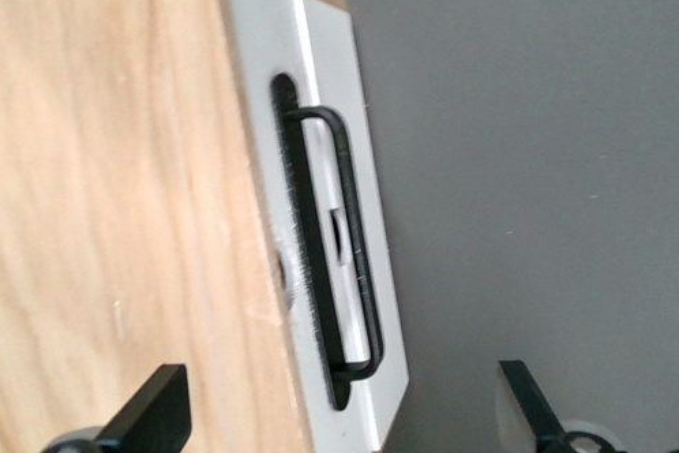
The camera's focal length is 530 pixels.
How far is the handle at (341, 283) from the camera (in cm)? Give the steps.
Real size ≈ 16.8 cm
Edge pixels: (309, 106), (359, 379)
Size in the image = sqrt((359 - 309)^2 + (379 - 106)^2) = 278 px
Distance from the camera = focal length * real size / size in the image = 530 * 16.8 / 278 = 32.0 cm
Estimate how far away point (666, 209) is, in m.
0.408
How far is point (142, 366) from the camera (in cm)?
29.5
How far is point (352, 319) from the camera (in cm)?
35.0
